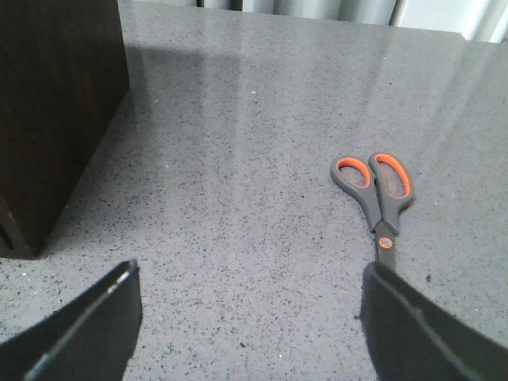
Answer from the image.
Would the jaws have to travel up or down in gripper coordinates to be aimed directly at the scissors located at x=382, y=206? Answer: Down
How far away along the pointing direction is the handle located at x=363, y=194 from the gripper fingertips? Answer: Around 238 mm
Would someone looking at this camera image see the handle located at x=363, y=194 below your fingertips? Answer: No
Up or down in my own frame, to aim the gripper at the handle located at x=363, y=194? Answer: Down
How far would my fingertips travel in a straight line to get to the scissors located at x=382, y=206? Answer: Around 266 mm
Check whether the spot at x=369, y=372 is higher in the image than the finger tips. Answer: No
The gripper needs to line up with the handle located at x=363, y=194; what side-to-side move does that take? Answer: 103 mm to the right
